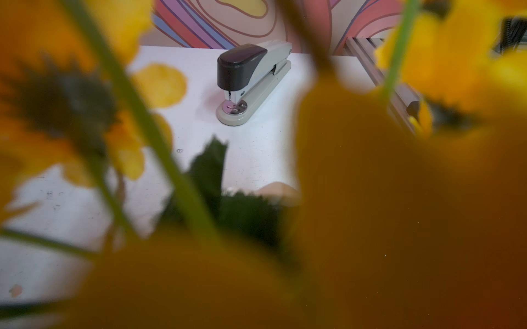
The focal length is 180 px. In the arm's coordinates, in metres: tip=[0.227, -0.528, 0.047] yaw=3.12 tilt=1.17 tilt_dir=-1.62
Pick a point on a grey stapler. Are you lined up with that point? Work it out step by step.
Grey stapler: pixel (251, 82)
Spot straight below the gripper: (261, 278)
Gap right in the image ≈ -0.014 m
Gap up in the image ≈ 0.165 m
Image right, in the arm's axes = (cos(yaw), sin(yaw)) = (cos(3.12), sin(3.12)) = (-1.000, 0.022)
Image up, in the arm's axes = (-sin(yaw), cos(yaw)) = (-0.022, -1.000)
Move = gap right × image right + gap up × image up = -0.014 × (-1.000, 0.022) + 0.165 × (-0.022, -1.000) = (0.010, -0.165) m
Target = tip + move = (0.227, -0.528) + (0.010, -0.165) = (0.237, -0.693) m
Length of the move = √(0.010² + (-0.165)²) = 0.165 m
Lined up (within 0.02 m)? 0.165 ≥ 0.02, so no
